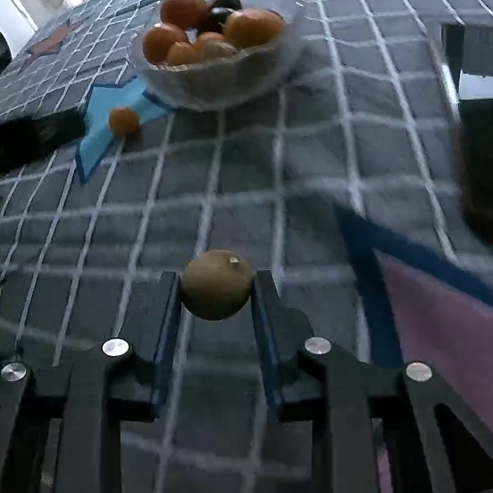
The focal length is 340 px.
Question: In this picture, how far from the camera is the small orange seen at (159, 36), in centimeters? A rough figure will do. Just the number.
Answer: 21

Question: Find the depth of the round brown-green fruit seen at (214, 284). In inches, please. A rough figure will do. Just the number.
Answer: 4

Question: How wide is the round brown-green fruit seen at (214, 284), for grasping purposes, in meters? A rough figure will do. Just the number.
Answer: 0.02

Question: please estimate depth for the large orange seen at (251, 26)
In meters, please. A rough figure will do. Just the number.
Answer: 0.18

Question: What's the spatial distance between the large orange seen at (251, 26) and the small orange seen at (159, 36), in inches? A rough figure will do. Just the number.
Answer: 3

